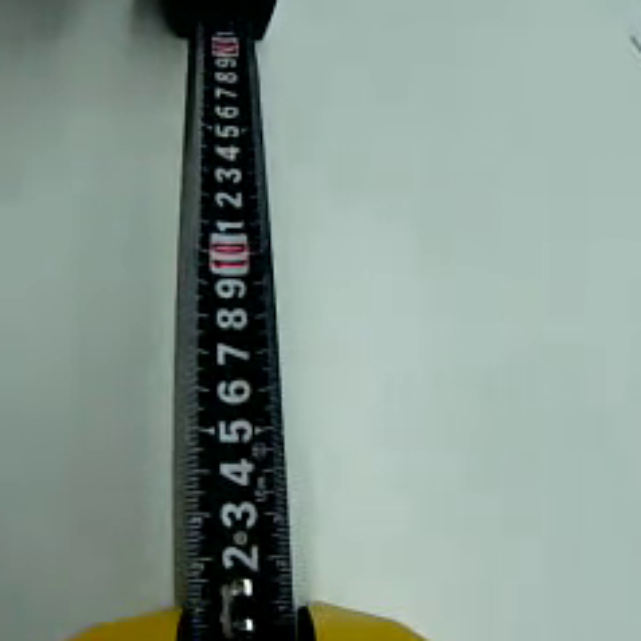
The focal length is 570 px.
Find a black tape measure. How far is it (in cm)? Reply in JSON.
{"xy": [231, 484], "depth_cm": 12.5}
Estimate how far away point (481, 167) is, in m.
0.199
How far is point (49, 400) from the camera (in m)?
0.148
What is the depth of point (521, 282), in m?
0.178
